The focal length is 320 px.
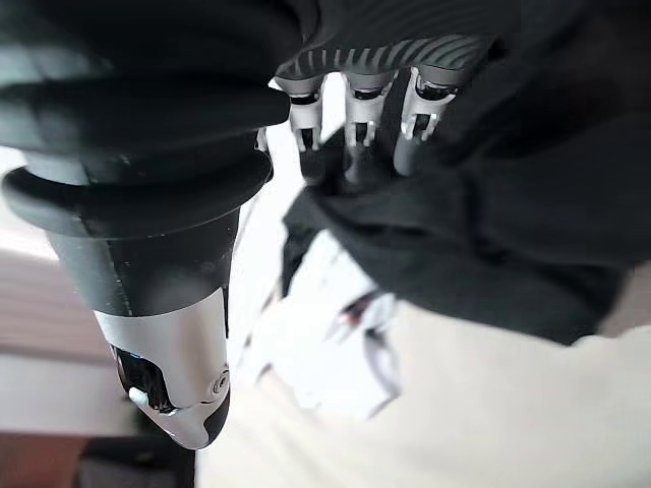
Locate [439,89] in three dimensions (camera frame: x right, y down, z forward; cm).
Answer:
(4.4, -5.8, 10.9)

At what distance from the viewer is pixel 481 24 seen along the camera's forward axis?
0.073 meters

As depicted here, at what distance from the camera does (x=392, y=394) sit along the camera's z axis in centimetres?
33.0

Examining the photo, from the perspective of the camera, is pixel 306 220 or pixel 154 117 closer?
pixel 154 117

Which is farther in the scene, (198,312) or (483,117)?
(483,117)

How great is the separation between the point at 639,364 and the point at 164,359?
0.305 m

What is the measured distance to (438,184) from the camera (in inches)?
9.25

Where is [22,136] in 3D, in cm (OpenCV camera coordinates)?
(-4.0, -1.7, 4.4)

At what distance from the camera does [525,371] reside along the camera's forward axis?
257 millimetres

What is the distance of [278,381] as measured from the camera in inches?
19.22

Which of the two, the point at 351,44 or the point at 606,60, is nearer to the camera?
the point at 351,44

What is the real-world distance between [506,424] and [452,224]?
0.579ft

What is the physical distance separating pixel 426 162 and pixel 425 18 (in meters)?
0.178

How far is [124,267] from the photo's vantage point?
0.203 ft

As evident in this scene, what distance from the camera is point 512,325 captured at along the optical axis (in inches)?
9.56

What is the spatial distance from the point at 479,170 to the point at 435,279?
86 millimetres

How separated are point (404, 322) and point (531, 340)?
4.21 inches

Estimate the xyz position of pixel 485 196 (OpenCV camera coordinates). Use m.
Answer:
(0.125, -0.045, 0.230)

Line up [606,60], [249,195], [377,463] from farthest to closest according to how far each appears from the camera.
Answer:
[377,463], [606,60], [249,195]

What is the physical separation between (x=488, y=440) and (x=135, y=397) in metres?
0.298

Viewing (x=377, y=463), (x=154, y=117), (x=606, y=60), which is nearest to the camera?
(x=154, y=117)

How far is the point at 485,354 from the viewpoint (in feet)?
0.899

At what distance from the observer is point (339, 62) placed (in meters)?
0.086
